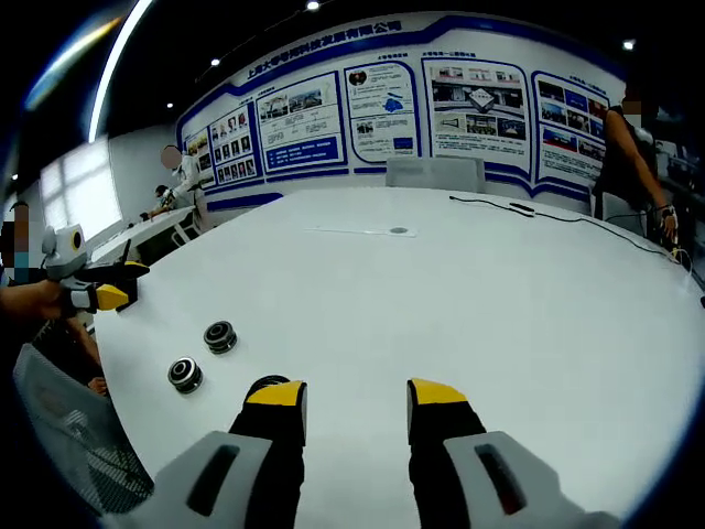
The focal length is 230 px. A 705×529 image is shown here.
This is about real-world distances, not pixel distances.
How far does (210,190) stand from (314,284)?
3774 mm

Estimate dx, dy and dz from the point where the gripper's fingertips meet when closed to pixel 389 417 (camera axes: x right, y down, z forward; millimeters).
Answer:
(22, 55, 37)

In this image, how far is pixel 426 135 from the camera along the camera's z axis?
173.6 cm

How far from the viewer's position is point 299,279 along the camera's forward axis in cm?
37.1

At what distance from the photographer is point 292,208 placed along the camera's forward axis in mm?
828

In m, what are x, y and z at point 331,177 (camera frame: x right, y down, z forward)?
(-0.277, -1.011, 2.320)

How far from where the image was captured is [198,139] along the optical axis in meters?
2.598

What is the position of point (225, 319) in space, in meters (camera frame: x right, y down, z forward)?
(-0.189, 0.065, 0.292)

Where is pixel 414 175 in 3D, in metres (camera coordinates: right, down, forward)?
(0.267, -0.452, 0.993)

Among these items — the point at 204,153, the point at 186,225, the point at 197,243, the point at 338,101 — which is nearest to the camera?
the point at 197,243

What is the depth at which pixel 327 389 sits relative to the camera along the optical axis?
19.2cm

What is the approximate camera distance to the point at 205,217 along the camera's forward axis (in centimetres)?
192.4

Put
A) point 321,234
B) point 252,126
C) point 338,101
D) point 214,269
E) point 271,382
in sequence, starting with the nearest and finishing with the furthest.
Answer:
point 271,382, point 214,269, point 321,234, point 338,101, point 252,126

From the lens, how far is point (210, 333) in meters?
0.235

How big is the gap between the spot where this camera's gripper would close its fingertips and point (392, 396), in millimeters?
76

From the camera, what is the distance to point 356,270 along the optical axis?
1.245 feet

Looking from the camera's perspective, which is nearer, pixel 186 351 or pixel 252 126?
pixel 186 351

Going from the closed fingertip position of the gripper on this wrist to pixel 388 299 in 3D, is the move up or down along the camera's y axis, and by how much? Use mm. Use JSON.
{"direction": "up", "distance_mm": 28}

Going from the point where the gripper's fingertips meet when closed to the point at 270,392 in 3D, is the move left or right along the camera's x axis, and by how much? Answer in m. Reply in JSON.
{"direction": "left", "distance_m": 0.041}

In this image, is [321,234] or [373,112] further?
[373,112]

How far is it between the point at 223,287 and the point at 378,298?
27.8 centimetres

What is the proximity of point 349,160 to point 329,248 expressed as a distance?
1988 millimetres

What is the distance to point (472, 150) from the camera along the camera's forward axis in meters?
1.648

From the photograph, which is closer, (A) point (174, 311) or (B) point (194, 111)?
(A) point (174, 311)

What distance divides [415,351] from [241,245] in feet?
1.683

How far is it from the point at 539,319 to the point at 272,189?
2.968 meters

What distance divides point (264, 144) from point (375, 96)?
1.445 meters
